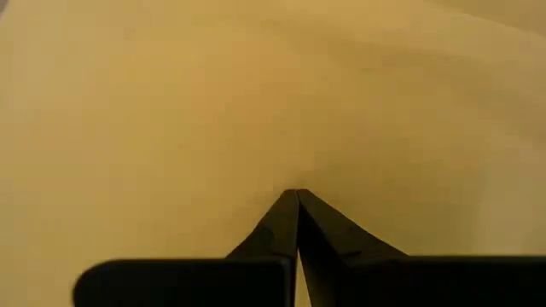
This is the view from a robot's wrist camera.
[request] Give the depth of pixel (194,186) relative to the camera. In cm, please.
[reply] Approximately 11.5 cm
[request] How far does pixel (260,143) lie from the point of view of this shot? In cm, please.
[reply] Approximately 10.9 cm
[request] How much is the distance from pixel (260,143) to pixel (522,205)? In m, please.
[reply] Approximately 0.092 m
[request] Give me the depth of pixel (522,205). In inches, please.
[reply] Approximately 3.6 in
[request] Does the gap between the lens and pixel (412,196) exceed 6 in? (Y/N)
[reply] N
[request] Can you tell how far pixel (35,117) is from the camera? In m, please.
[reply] Approximately 0.131 m
